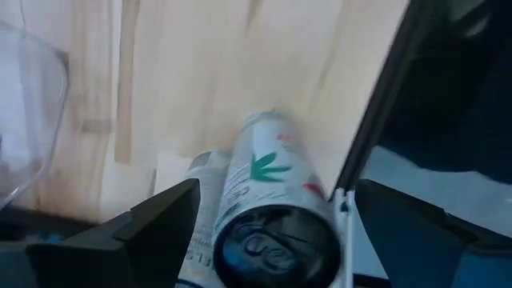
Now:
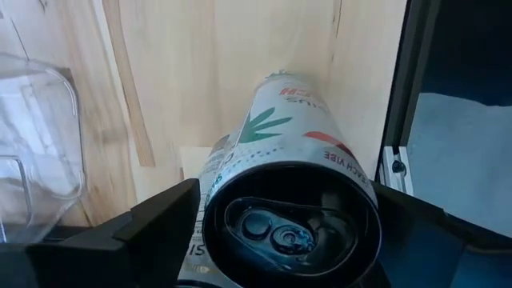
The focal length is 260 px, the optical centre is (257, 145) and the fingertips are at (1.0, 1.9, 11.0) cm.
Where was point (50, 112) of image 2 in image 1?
[33, 89]
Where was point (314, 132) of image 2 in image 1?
[308, 184]
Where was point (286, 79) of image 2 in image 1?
[280, 122]
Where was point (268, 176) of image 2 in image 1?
[274, 212]
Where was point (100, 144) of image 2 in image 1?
[78, 131]
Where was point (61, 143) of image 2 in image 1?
[35, 121]
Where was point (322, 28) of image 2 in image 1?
[311, 80]
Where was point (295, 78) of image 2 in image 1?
[286, 122]
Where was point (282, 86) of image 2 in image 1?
[277, 129]
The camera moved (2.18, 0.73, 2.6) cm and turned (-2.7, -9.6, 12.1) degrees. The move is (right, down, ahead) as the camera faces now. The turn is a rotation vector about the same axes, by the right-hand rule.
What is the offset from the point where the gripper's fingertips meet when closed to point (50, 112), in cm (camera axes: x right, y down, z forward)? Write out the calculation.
Same point in image 1: (33, 89)
Lens distortion: small
With the camera's turn undone = (33, 89) rotated by (2.7, 9.6, -12.1) degrees = (92, 122)
Shift in x = 92 - 50 = 42 px
Pixels from centre = 92 - 257 = -165 px
Depth = (focal length · move right - pixels from centre · move ahead) / shift = (260 · 2.18 - (-165) · 2.6) / 42 = (566.8 - (-429)) / 42 = 995.8 / 42 = 23.7 cm
Right of the camera ≈ -19.1 cm
Down from the camera ≈ -3.1 cm
From the fingertips = (right, down, depth) - fingertips = (-19.1, -3.1, 23.7) - (1.0, 1.9, 11.0) = (-20.1, -5.0, 12.7) cm
Would the fingertips close on that exact spot? no
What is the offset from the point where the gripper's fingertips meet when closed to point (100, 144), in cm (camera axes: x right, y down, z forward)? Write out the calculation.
Same point in image 1: (78, 131)
Lens distortion: small
With the camera's turn undone = (78, 131) rotated by (2.7, 9.6, -12.1) degrees = (135, 151)
Shift in x = 135 - 100 = 35 px
Pixels from centre = 135 - 257 = -122 px
Depth = (focal length · move right - pixels from centre · move ahead) / shift = (260 · 2.18 - (-122) · 2.6) / 35 = (566.8 - (-317.2)) / 35 = 884 / 35 = 25.3 cm
Right of the camera ≈ -15.5 cm
Down from the camera ≈ -0.1 cm
From the fingertips = (right, down, depth) - fingertips = (-15.5, -0.1, 25.3) - (1.0, 1.9, 11.0) = (-16.5, -2.0, 14.3) cm
Would the fingertips close on that exact spot? no
